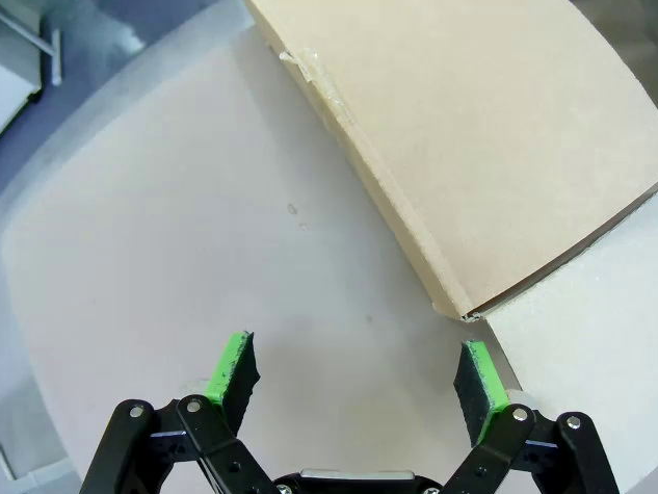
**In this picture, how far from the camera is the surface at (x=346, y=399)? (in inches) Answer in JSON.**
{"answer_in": 9.4}

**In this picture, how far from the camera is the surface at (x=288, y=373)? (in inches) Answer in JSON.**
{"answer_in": 9.7}

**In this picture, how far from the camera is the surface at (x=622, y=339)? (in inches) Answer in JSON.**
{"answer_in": 8.3}

